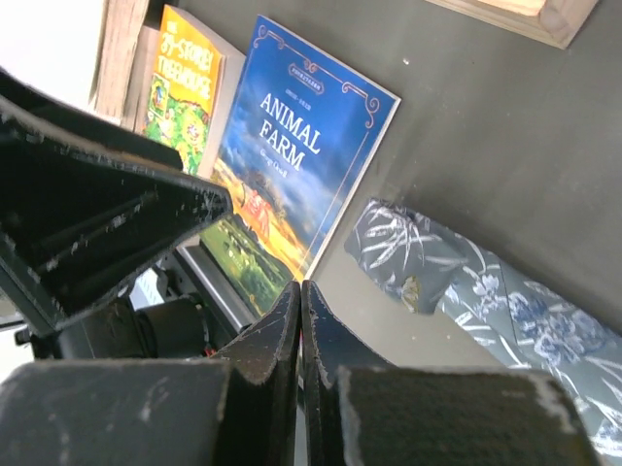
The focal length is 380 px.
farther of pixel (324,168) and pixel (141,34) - Pixel (141,34)
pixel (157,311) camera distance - 0.368 m
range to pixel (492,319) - 0.194 m
